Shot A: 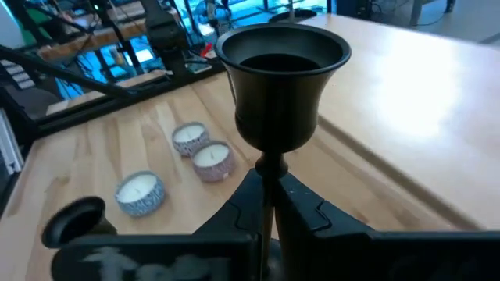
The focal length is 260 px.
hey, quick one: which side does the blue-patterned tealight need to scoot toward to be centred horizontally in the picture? Right.
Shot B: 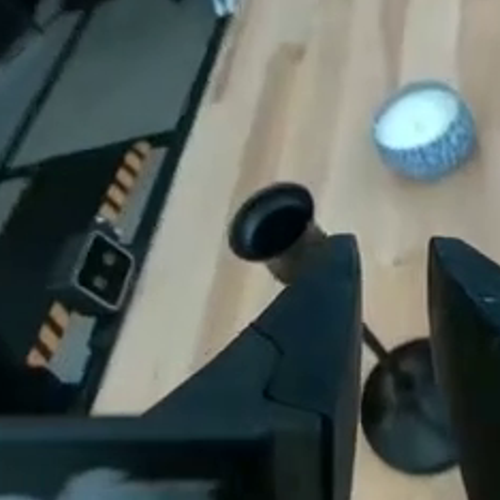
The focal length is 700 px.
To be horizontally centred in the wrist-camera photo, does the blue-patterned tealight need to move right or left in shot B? Left.
